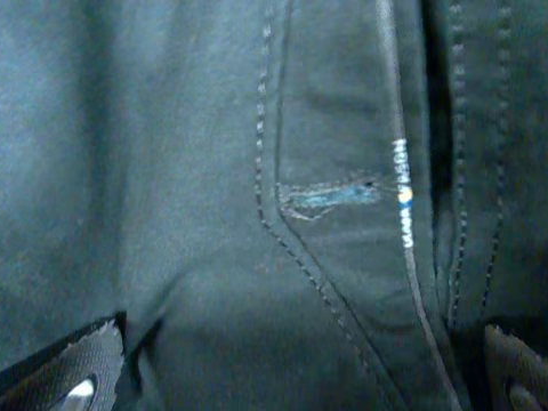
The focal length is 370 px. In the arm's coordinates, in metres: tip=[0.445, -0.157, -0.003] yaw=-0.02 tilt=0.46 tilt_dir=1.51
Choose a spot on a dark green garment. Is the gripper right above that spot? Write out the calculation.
Dark green garment: at (169, 188)
Going straight down, the gripper lands at: (299, 334)
Offset right in the picture ~ -0.036 m
Offset up in the picture ~ 0.038 m
Picture right, in the arm's axes = (cos(yaw), sin(yaw)) = (cos(-0.02), sin(-0.02)) = (1.000, -0.020)
Picture up, in the arm's axes = (-sin(yaw), cos(yaw)) = (0.020, 1.000)
Move = offset right * picture right + offset up * picture up = -0.036 * (1.000, -0.020) + 0.038 * (0.020, 1.000) = (-0.035, 0.039) m
Goal = tip + move = (0.445, -0.157) + (-0.035, 0.039) = (0.410, -0.118) m
Distance to move = sqrt((-0.035)**2 + 0.039**2) = 0.052 m
Lined up (within 0.02 m)? 0.052 >= 0.02, so no
